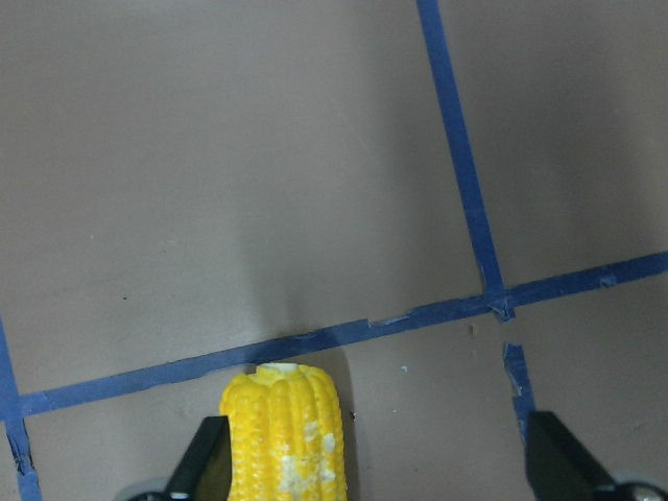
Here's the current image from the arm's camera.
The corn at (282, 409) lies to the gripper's left.
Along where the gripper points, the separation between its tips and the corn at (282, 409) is 2.9 centimeters.
